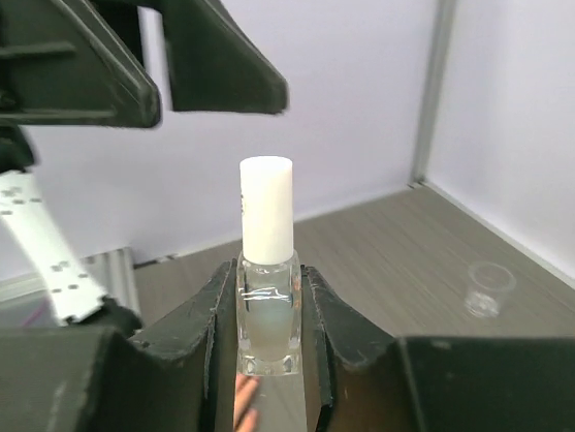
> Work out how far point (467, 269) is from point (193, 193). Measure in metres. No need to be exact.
Approx. 0.55 meters.
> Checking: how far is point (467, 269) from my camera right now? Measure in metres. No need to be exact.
Approx. 0.74 meters.
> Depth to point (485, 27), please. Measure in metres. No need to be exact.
Approx. 0.77 meters.
